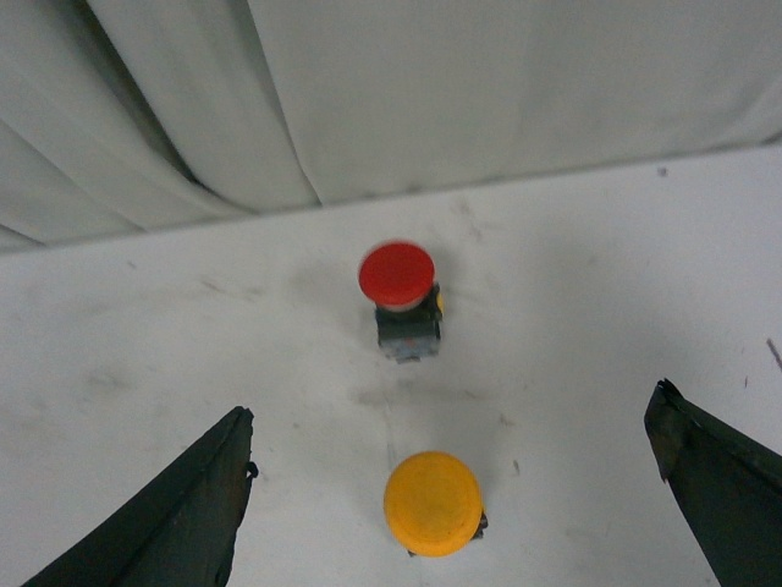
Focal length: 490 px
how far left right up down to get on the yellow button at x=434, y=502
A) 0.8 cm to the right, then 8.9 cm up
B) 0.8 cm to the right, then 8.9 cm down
B) 0.8 cm to the right, then 8.9 cm down
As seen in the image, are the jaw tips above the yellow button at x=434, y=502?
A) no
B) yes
B) yes
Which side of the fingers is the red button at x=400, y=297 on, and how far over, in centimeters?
0.4 cm to the left
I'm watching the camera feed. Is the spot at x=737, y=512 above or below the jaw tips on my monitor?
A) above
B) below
B) below
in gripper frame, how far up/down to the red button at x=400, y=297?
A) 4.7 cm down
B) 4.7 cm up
A) 4.7 cm down
